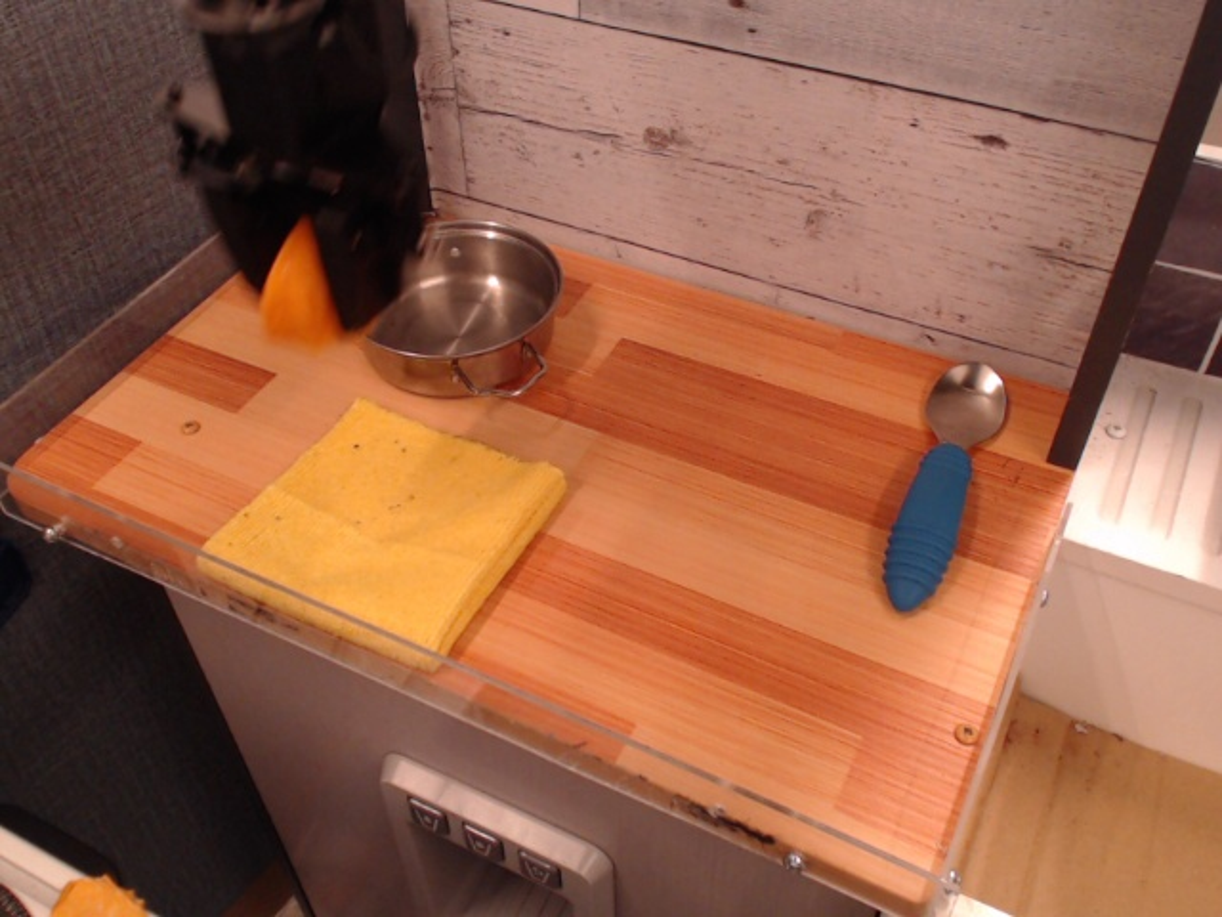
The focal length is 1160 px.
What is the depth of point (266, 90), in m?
0.33
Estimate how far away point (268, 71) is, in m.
0.33
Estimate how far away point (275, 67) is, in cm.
32.6
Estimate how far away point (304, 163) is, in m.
0.35
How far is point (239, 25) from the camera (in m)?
0.31
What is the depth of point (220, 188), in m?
0.37
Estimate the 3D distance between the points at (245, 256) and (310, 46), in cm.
8.3
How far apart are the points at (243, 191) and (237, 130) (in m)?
0.03
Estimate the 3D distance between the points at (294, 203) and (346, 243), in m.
0.03
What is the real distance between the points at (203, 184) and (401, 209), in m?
0.07
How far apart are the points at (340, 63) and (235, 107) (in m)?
0.03
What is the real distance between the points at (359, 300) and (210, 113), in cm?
7.5
